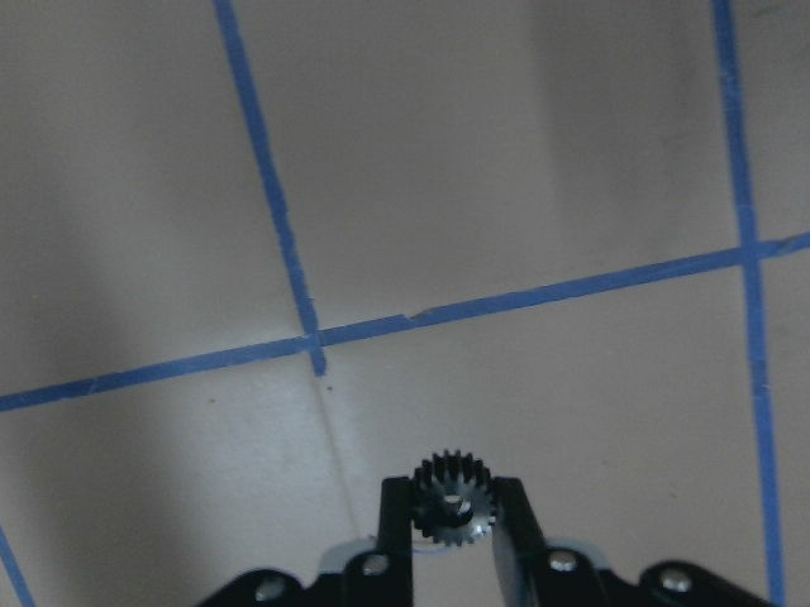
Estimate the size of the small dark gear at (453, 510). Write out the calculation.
Real size ≈ 2.2 cm
Edge pixels: (450, 454), (456, 543)
Size in pixels = √((456 - 450)² + (543 - 454)²) = 89 px
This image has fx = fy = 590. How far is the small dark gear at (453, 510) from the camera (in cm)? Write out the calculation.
Distance from the camera = focal length × real size / size in pixels = 590 × 2.2 / 89 = 14.6 cm
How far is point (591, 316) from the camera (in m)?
0.315
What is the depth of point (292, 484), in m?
0.345
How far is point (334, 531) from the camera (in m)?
0.351
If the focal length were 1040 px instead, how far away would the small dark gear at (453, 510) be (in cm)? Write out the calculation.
Distance from the camera = focal length × real size / size in pixels = 1040 × 2.2 / 89 = 25.7 cm
